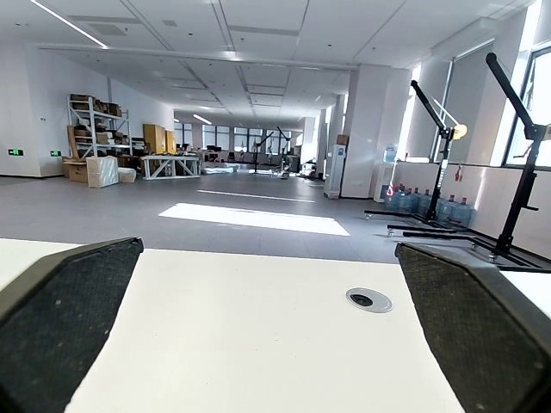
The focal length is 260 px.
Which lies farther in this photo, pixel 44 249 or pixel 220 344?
pixel 44 249

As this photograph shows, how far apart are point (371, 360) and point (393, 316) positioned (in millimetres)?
90

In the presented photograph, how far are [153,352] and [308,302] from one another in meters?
0.180

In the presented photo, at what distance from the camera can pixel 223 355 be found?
0.239 metres

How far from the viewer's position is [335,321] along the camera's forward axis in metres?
0.299

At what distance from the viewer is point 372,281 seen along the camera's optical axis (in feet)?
1.306

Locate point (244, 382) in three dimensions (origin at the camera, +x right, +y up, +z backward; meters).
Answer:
(-0.025, -0.128, -0.214)

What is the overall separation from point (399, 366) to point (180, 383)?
0.630 ft

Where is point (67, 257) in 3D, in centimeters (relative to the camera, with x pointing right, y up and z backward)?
(-5.2, -0.8, -6.5)

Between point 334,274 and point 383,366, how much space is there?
17.7cm

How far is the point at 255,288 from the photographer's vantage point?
1.166 feet

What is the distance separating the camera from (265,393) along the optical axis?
20.6cm

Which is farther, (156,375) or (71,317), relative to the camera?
(156,375)

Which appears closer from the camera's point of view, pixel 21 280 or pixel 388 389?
pixel 21 280

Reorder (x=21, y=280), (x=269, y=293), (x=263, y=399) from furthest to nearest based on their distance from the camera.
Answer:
(x=269, y=293) > (x=263, y=399) > (x=21, y=280)

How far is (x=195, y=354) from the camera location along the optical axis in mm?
238

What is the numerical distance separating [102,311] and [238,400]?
16.3cm

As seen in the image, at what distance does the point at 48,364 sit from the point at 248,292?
0.969 feet

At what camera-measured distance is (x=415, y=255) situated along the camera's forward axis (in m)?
0.086

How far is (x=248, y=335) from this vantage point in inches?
10.50

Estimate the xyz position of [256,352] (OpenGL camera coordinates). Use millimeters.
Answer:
(-17, -119, -245)

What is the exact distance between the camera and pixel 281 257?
0.458 metres

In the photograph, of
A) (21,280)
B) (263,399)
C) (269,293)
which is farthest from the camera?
(269,293)
